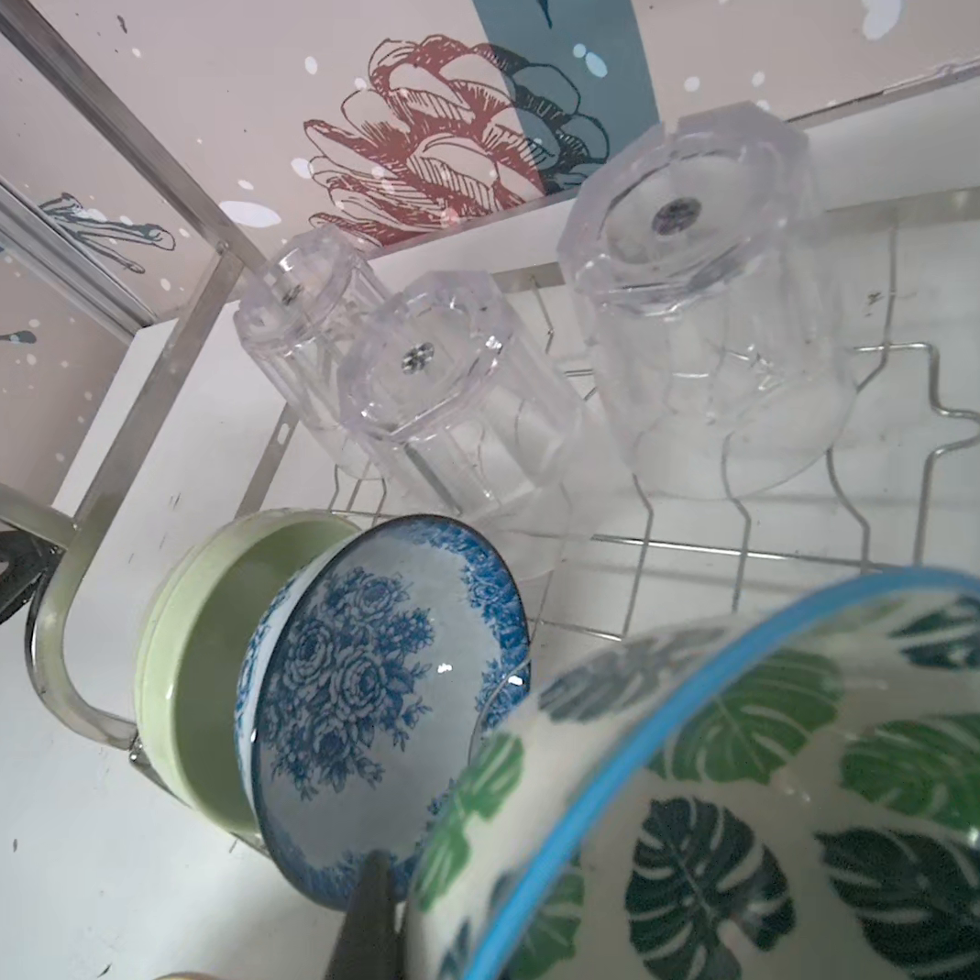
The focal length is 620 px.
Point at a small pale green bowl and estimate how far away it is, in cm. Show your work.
Pixel: (214, 593)
Endpoints: (177, 797), (273, 510)
Size in the image = √((273 − 177)² + (797 − 510)²) = 303 px
True size ≈ 10.2 cm
Depth = focal length × true size / size in the image = 620 × 10.2 / 303 = 20.9 cm
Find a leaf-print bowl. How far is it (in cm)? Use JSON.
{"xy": [753, 849], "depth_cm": 12.4}
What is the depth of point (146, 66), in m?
0.481
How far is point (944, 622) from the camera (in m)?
0.090
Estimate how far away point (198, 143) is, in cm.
53.2
